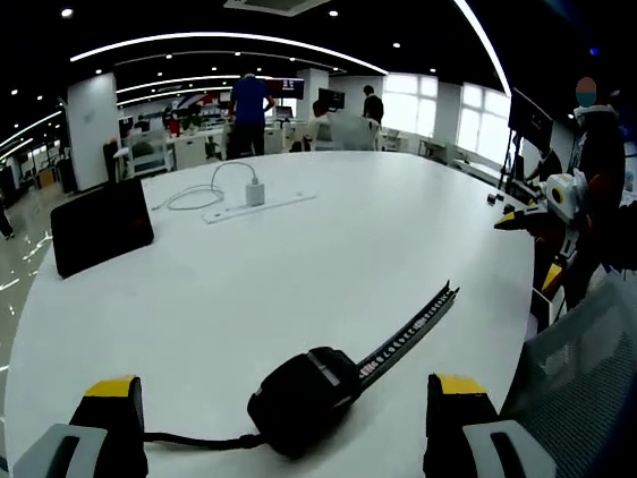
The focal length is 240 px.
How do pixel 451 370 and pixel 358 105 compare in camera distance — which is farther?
pixel 358 105

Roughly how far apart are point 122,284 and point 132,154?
2781 millimetres

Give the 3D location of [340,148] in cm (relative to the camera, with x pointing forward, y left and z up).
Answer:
(155.8, -15.7, 61.3)

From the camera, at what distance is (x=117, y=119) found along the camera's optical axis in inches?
129.77

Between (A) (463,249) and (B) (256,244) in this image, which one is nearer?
(B) (256,244)

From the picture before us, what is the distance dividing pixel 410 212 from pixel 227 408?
60.1 cm

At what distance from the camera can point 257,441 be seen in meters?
0.141

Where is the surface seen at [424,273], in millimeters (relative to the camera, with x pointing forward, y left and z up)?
(377, -180, -54)

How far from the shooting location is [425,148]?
14.579ft

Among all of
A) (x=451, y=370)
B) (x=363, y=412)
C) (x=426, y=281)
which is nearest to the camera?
(x=363, y=412)

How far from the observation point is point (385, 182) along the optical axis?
84.9 cm

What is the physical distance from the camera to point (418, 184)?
3.006 ft

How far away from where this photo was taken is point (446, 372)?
0.707 ft

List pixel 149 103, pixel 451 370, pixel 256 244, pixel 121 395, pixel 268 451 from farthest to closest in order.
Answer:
1. pixel 149 103
2. pixel 256 244
3. pixel 451 370
4. pixel 268 451
5. pixel 121 395

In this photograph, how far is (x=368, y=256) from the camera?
0.406 m

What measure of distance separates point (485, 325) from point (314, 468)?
29.9cm

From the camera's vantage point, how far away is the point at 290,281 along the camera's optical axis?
33.3 centimetres

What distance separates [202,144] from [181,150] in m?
0.297

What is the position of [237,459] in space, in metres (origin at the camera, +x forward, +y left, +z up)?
(0.125, 0.061, -0.177)

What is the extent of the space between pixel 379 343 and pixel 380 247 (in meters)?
0.216

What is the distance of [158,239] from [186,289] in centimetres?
18.5

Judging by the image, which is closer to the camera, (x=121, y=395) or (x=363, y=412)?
(x=121, y=395)

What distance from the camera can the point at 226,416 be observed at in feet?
0.523
